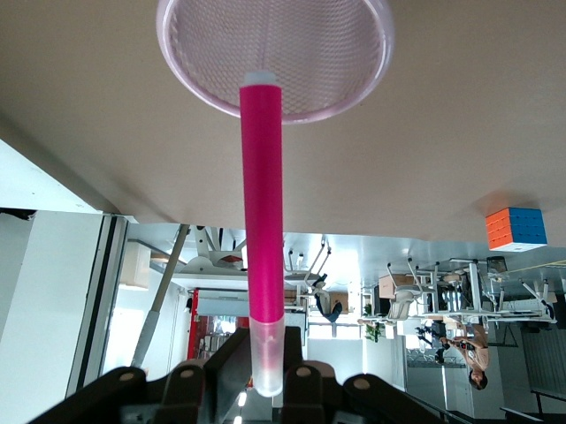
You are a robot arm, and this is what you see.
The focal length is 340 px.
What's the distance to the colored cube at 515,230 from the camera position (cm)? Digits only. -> 54.0
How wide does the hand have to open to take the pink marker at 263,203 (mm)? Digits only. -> 14
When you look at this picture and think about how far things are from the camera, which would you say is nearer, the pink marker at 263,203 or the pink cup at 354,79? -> pink marker
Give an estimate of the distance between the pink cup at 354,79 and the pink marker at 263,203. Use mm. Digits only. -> 73
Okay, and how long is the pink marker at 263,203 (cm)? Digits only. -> 13.3
